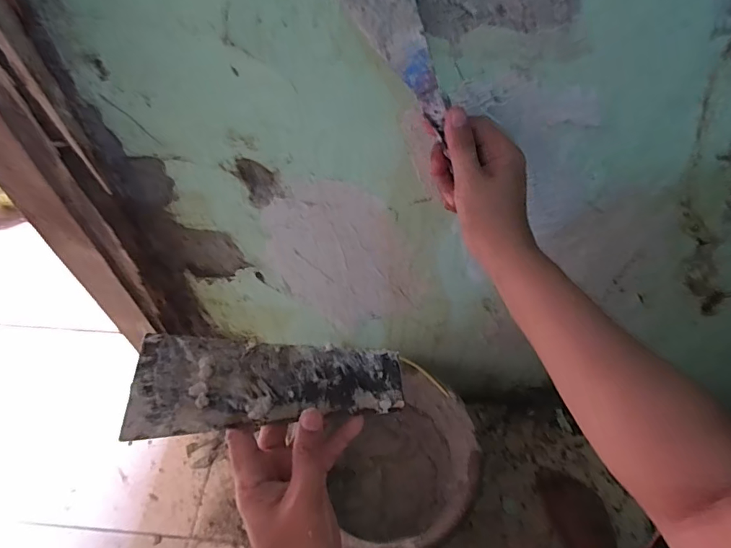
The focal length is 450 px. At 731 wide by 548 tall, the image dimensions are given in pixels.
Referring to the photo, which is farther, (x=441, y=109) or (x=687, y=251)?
(x=687, y=251)

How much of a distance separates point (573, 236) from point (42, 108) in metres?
0.55

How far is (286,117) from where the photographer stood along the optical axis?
0.43 meters

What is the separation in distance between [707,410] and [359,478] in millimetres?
573

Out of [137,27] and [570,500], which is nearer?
[137,27]

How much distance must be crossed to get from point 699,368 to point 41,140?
40.53 inches

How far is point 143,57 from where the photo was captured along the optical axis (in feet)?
1.32

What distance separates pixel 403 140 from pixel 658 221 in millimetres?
293

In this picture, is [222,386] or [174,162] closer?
[222,386]

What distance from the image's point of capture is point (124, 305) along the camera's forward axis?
0.62m

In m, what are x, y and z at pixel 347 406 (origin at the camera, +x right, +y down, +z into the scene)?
(-0.014, 0.106, 0.359)

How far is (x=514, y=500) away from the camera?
796 mm

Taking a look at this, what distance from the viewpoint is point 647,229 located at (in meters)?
0.50

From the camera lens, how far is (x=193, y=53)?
0.40m

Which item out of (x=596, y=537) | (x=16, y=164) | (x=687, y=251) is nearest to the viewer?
(x=16, y=164)

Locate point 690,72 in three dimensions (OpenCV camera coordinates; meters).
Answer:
(0.265, -0.164, 0.367)

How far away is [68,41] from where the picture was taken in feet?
1.28

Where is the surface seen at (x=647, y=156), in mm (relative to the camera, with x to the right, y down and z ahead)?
(270, -112, 431)

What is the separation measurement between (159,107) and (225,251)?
0.21 m

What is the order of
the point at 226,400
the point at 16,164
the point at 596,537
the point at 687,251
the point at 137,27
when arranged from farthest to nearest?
1. the point at 596,537
2. the point at 687,251
3. the point at 16,164
4. the point at 137,27
5. the point at 226,400

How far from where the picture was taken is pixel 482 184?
14.44 inches

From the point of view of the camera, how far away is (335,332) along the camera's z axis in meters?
0.76

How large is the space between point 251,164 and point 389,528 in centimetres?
61.3
